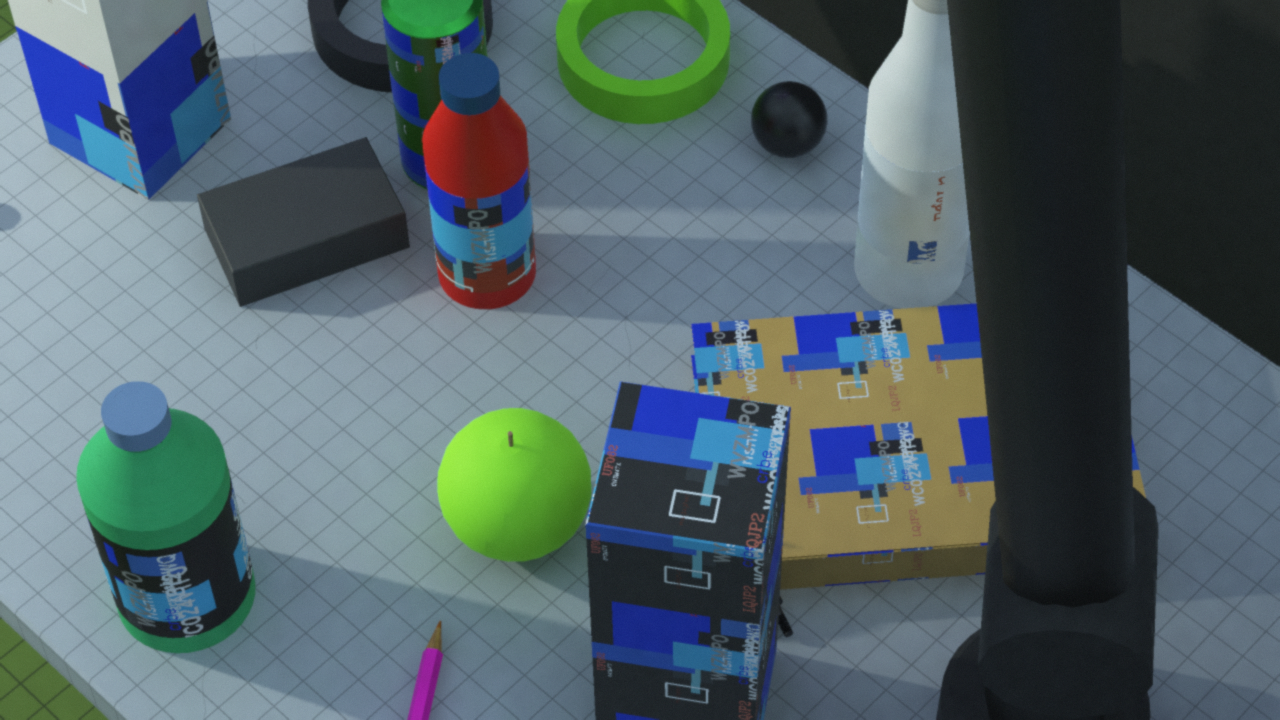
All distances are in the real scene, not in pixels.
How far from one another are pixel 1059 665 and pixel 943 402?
0.797ft

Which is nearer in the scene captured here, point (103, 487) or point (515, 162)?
point (103, 487)

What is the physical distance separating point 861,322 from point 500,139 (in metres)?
0.214

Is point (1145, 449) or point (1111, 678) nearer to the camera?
point (1111, 678)

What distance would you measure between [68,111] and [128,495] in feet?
1.072

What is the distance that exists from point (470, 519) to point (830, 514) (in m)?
0.179

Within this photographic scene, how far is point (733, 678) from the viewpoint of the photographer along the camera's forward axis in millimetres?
1217

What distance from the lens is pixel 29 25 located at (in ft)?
4.752

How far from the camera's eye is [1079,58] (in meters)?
0.894

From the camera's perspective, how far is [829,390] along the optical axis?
4.583ft

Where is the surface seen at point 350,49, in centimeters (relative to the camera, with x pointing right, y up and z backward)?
(-16.5, 17.7, -154.6)

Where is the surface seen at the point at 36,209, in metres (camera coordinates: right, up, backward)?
(-0.335, 0.084, -1.510)

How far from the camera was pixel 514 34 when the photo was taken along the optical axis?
5.195 ft

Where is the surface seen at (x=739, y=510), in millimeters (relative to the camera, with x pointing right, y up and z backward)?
(42, -63, -1138)

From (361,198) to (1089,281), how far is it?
580 millimetres

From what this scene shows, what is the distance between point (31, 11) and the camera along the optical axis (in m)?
1.436

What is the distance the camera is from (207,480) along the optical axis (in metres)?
1.260

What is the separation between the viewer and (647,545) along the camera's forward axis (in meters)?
1.140

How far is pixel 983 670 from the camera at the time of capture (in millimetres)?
1189

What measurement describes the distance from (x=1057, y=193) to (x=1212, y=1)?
0.718 m
